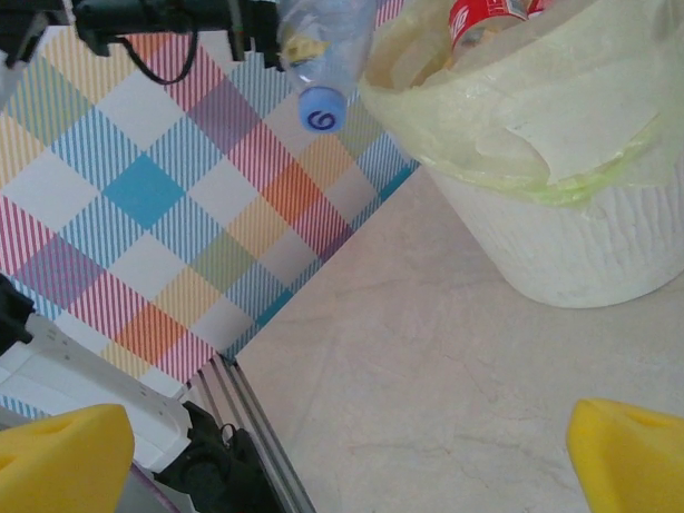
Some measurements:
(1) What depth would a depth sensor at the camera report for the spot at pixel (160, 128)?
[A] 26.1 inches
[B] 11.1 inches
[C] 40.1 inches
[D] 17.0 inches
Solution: [A]
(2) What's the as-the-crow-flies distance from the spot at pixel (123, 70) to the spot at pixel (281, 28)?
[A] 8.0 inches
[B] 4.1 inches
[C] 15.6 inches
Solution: [C]
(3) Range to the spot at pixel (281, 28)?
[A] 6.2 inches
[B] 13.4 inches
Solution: [B]
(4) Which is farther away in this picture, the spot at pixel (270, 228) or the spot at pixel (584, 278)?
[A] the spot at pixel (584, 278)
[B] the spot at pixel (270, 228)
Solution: [B]
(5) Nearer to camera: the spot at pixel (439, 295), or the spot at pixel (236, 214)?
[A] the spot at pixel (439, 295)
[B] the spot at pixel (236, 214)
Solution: [A]
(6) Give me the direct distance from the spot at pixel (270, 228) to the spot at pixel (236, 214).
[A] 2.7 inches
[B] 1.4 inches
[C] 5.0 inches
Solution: [A]
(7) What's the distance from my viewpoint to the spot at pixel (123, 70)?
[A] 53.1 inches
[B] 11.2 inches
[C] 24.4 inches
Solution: [C]
